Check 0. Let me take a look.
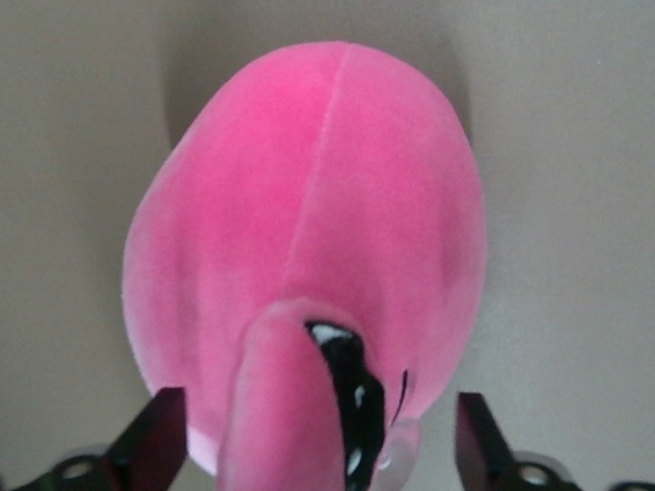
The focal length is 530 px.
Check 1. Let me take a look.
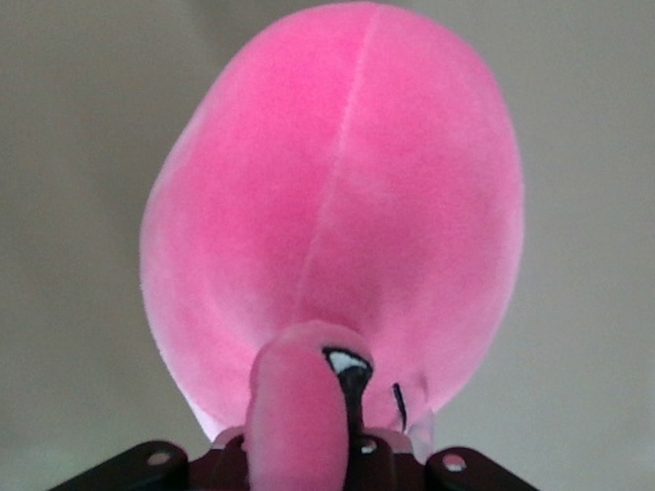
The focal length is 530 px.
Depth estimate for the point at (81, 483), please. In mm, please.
About 109 millimetres.
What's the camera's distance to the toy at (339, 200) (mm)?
About 152 millimetres.
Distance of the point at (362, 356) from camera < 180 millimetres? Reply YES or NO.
YES.
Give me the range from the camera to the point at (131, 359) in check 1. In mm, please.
About 560 millimetres.
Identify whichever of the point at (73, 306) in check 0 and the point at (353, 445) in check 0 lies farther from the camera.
The point at (73, 306) in check 0.
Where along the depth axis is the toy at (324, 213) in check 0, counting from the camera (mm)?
About 142 millimetres.
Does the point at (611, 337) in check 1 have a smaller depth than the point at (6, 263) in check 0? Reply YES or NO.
NO.
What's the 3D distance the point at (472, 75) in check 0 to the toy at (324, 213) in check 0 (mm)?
About 121 millimetres.
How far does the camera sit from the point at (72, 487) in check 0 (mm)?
About 109 millimetres.
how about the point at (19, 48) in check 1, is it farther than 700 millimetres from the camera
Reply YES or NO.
NO.
